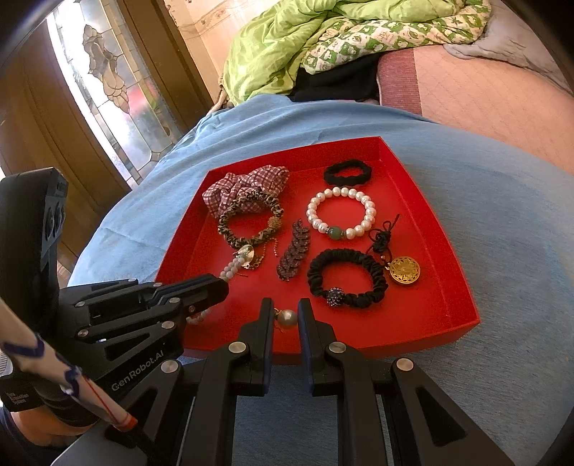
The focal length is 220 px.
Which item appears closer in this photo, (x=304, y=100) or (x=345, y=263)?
(x=345, y=263)

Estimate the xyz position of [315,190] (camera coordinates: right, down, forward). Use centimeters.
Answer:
(3.7, -6.5, 24.4)

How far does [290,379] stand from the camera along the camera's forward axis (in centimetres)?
12.7

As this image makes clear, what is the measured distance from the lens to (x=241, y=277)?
0.192 meters

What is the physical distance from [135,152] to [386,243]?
1.021 meters

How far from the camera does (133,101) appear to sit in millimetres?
631

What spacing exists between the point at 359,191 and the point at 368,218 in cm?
5.3

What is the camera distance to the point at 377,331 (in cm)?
12.9

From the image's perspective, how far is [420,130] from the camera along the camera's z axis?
11.59 inches

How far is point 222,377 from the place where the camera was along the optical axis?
2.44 inches

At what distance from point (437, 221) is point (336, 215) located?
10.0cm

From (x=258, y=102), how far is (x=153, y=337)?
0.594 meters

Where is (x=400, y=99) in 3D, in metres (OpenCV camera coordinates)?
(0.261, -0.330, 0.356)

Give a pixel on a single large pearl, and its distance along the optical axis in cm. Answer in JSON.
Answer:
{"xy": [288, 317], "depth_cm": 11.9}

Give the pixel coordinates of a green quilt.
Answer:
(287, 46)

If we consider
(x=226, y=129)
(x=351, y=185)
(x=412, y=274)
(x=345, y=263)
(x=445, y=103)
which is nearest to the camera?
(x=412, y=274)

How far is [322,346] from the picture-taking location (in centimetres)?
8.2

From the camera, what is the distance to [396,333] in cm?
12.4

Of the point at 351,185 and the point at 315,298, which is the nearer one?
the point at 315,298
